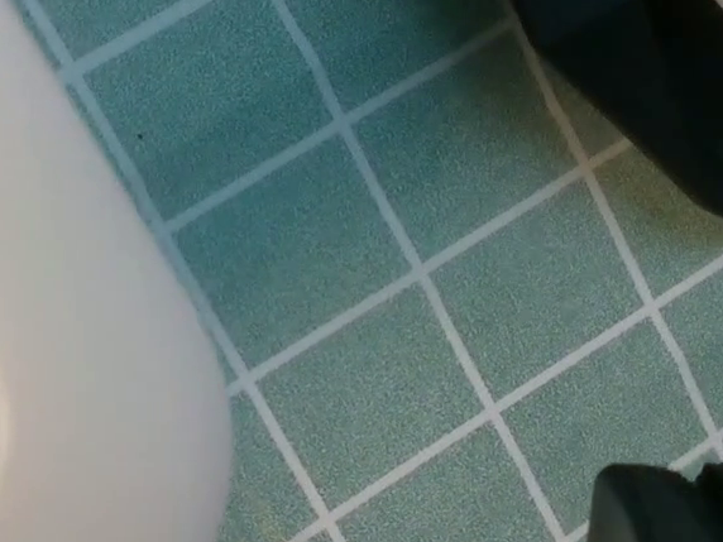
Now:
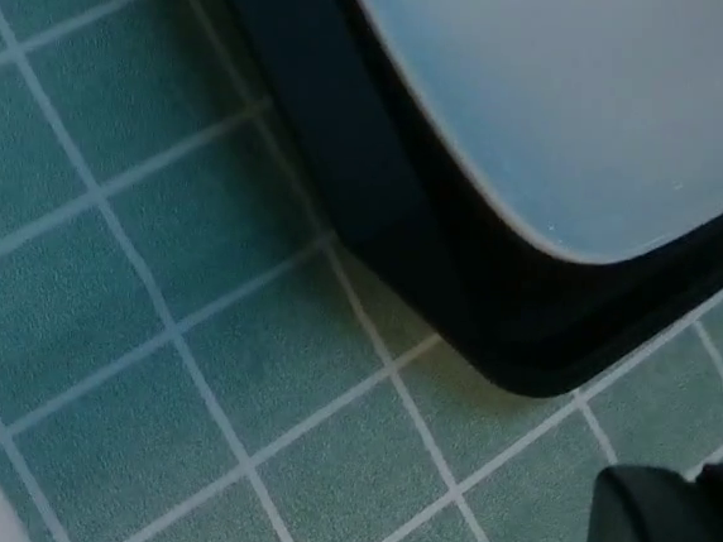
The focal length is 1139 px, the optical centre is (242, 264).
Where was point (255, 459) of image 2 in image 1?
[429, 264]
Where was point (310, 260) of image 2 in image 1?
[493, 45]
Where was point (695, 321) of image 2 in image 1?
out of view
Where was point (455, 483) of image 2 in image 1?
[652, 297]
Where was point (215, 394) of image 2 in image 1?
[387, 192]
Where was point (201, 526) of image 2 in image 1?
[369, 333]
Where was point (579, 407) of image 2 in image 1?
out of view
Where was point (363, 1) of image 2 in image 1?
out of view
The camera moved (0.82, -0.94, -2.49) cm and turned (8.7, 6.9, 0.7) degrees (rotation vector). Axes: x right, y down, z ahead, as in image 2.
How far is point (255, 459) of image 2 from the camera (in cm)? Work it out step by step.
Same point in image 1: (429, 264)
Lens distortion: small
With the camera's turn undone = (429, 264) rotated by (-8.7, -6.9, -0.7) degrees = (292, 436)
Shift in x = 292 - 255 = 37 px
Pixels from centre = 292 - 242 = 50 px
Depth = (focal length * move right - pixels from centre * move ahead) / shift = (1139 * 0.82 - 50 * (-2.49)) / 37 = (933.98 - (-124.5)) / 37 = 1058.48 / 37 = 28.6 cm
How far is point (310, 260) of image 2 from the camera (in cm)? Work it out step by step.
Same point in image 1: (493, 45)
Lens distortion: small
With the camera's turn undone = (493, 45) rotated by (-8.7, -6.9, -0.7) degrees = (347, 221)
Shift in y = 221 - 260 = -39 px
Pixels from centre = 221 - 264 = -43 px
Depth = (focal length * move down - pixels from centre * move ahead) / shift = (1139 * (-0.94) - (-43) * (-2.49)) / (-39) = (-1070.66 - 107.07) / (-39) = -1177.73 / (-39) = 30.2 cm
